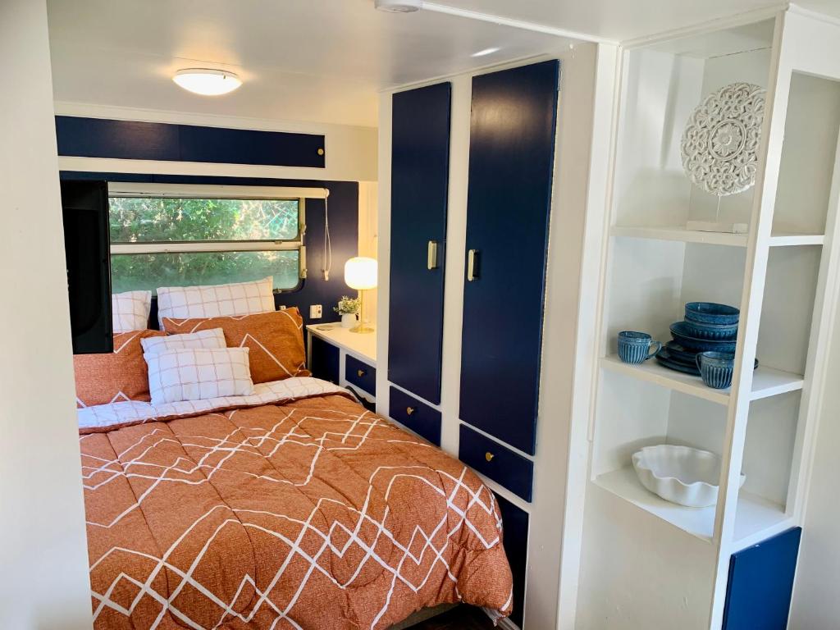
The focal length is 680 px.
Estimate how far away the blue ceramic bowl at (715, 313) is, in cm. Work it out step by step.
Endpoints: (684, 310), (739, 316)
Physical size: about 15.6 cm
Size in the image = sqrt((739 - 684)^2 + (316 - 310)^2) = 55 px
Distance = focal length * physical size / size in the image = 680 * 15.6 / 55 = 192.9 cm
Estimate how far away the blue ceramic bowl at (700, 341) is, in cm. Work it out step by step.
Endpoints: (670, 331), (735, 348)
Physical size: about 18.8 cm
Size in the image = sqrt((735 - 670)^2 + (348 - 331)^2) = 67 px
Distance = focal length * physical size / size in the image = 680 * 18.8 / 67 = 190.8 cm
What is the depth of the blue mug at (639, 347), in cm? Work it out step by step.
Endpoints: (617, 346), (662, 346)
Physical size: about 13.3 cm
Size in the image = 662 - 617 = 45 px
Distance = focal length * physical size / size in the image = 680 * 13.3 / 45 = 201.0 cm
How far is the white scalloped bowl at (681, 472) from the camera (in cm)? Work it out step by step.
Endpoints: (631, 463), (719, 477)
Physical size: about 28.0 cm
Size in the image = sqrt((719 - 631)^2 + (477 - 463)^2) = 89 px
Distance = focal length * physical size / size in the image = 680 * 28.0 / 89 = 213.9 cm
